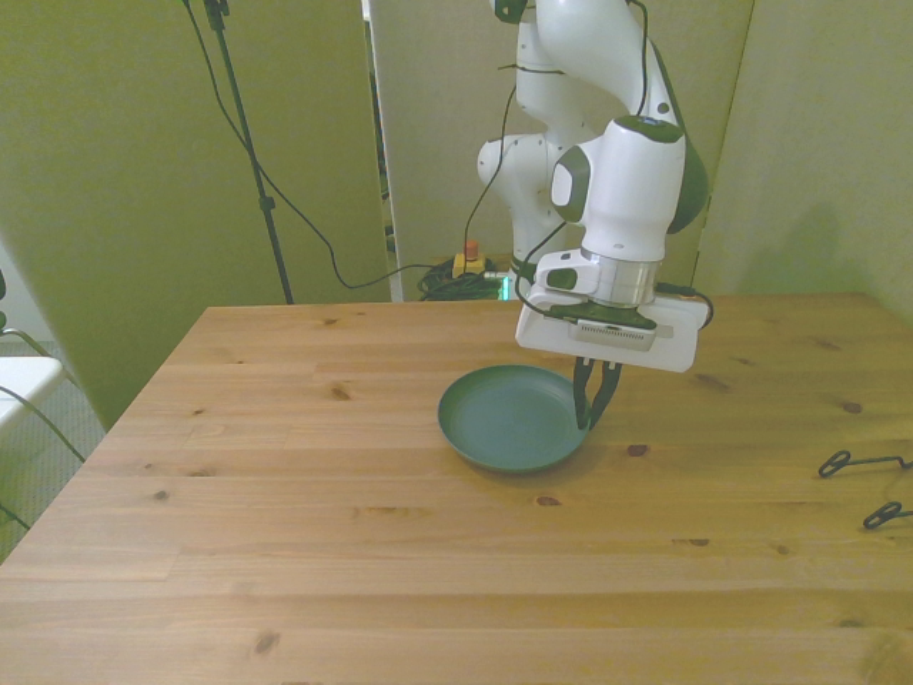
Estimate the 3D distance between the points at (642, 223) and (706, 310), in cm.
13.4
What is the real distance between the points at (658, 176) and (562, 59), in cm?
27.0
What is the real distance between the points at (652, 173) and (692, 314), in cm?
16.1
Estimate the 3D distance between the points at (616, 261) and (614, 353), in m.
0.113
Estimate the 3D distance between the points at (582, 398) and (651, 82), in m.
0.388
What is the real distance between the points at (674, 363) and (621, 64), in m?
0.366
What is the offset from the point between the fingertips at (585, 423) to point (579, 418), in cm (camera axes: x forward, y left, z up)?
-1.4, 1.0, 0.7
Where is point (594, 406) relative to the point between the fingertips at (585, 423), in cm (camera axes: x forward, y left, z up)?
-2.5, -0.4, 2.4
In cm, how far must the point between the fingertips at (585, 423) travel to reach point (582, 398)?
4.2
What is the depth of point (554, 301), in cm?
60.0
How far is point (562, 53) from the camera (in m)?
0.681
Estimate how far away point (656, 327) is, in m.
0.599
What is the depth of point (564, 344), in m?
0.627
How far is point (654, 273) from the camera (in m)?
0.563
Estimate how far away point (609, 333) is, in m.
0.610
